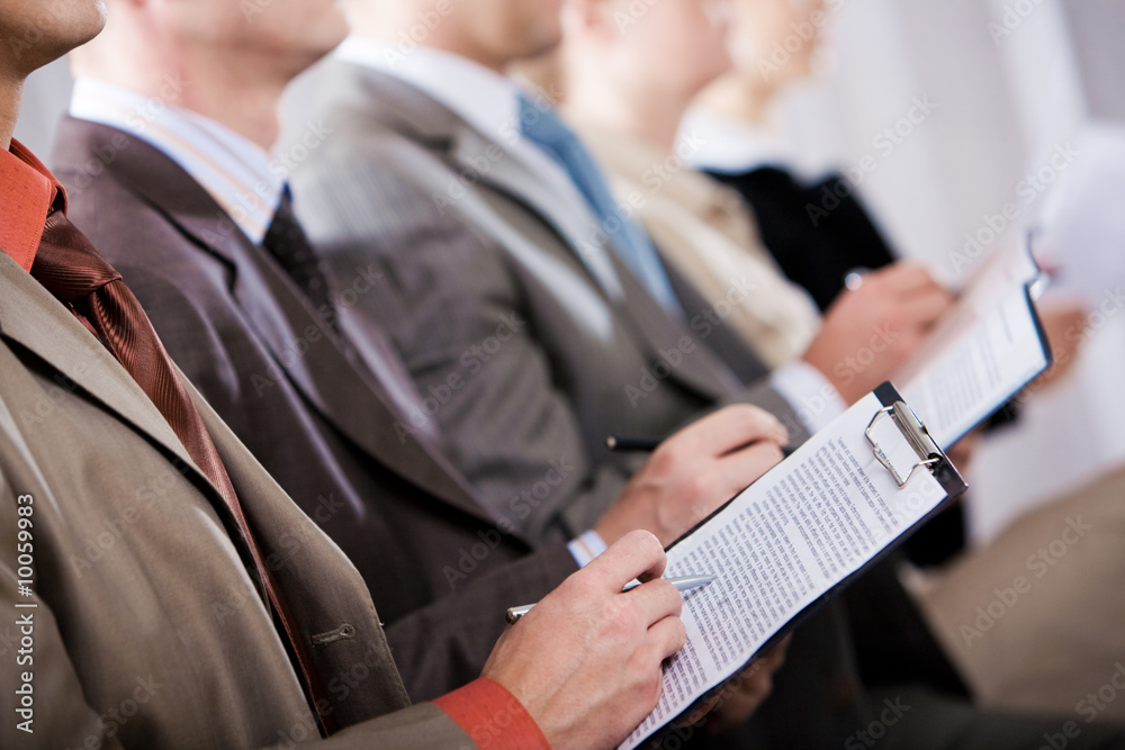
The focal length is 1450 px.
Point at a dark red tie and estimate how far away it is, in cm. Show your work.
Location: (158, 381)
Edges: (50, 215), (333, 728)
Size in the image = sqrt((333 - 50)**2 + (728 - 215)**2) = 586 px
Physical size ~ 42.8 cm
Depth = focal length * physical size / size in the image = 1450 * 42.8 / 586 = 105.9 cm
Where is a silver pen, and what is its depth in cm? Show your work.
Location: (676, 583)
Edges: (505, 616), (712, 576)
Size in the image = sqrt((712 - 505)**2 + (616 - 576)**2) = 211 px
Physical size ~ 15.6 cm
Depth = focal length * physical size / size in the image = 1450 * 15.6 / 211 = 107.2 cm
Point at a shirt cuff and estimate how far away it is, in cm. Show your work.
Location: (808, 395)
Edges: (779, 368), (834, 418)
Size in the image = sqrt((834 - 779)**2 + (418 - 368)**2) = 74 px
Physical size ~ 7.5 cm
Depth = focal length * physical size / size in the image = 1450 * 7.5 / 74 = 147.0 cm
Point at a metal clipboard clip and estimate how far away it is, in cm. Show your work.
Location: (911, 436)
Edges: (883, 407), (924, 466)
Size in the image = sqrt((924 - 883)**2 + (466 - 407)**2) = 72 px
Physical size ~ 5.1 cm
Depth = focal length * physical size / size in the image = 1450 * 5.1 / 72 = 102.7 cm
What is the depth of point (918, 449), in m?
1.032
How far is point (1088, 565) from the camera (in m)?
1.862
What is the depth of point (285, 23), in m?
1.352
